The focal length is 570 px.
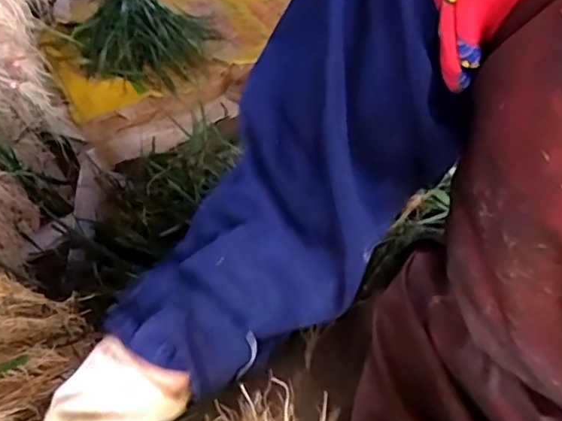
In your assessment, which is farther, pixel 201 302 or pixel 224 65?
pixel 224 65

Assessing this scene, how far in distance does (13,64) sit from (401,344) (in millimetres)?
727

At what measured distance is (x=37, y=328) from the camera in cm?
52.3

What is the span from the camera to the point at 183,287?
355mm

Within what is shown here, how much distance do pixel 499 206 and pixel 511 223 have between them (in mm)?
11

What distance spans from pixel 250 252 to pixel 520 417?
18.7 centimetres

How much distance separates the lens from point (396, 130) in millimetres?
330

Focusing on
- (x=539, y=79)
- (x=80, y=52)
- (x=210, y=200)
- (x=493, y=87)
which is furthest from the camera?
(x=80, y=52)

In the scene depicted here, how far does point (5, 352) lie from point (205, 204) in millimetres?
256

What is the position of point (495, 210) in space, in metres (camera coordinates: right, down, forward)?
(0.095, 0.000, 0.275)

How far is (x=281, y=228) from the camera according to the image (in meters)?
0.351

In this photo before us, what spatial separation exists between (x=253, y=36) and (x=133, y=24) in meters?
0.283

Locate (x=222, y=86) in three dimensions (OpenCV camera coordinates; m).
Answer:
(-0.129, -0.268, 1.215)

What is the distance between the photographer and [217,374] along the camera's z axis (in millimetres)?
369

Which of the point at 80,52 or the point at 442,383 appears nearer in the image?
the point at 442,383

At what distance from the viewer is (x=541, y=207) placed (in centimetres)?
23.4

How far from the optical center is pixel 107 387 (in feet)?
1.137

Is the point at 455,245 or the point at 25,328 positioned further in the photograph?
the point at 25,328

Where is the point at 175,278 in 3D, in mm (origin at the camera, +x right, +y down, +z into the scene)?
(-68, 44, 363)

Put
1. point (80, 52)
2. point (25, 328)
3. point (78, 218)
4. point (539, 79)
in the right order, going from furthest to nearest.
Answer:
point (80, 52), point (78, 218), point (25, 328), point (539, 79)

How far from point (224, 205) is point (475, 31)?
0.628 ft

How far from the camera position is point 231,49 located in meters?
1.328

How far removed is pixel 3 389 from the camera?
456mm
